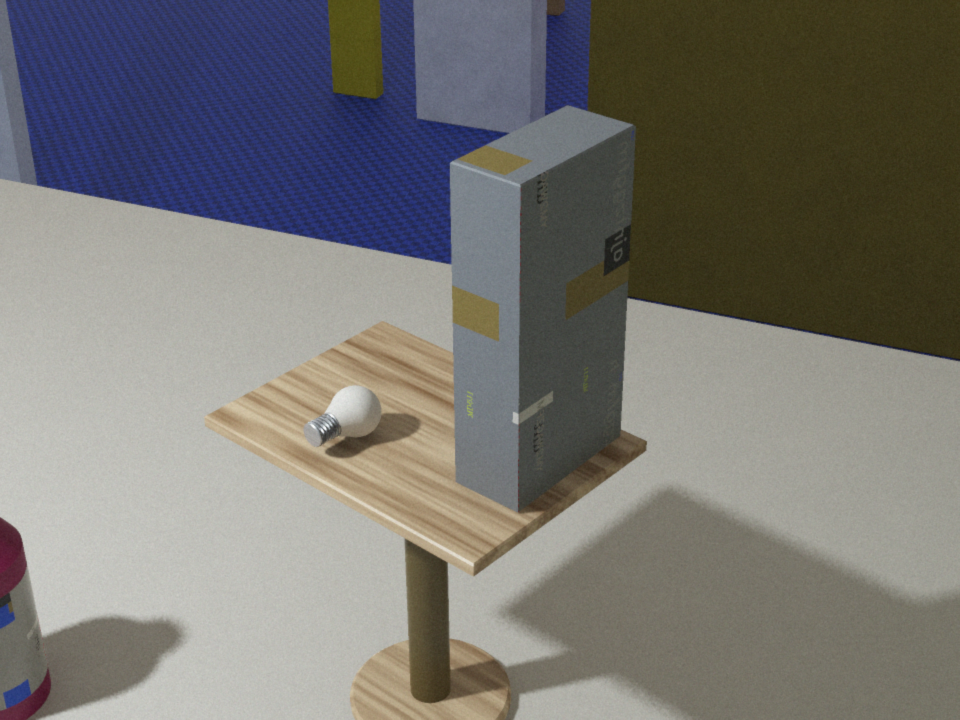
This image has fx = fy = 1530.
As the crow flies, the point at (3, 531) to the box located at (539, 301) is 36 centimetres.
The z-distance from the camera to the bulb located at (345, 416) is 79 centimetres.
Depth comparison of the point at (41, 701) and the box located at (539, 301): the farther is the point at (41, 701).
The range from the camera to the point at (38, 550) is 104 centimetres.
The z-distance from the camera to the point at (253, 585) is 100 centimetres.
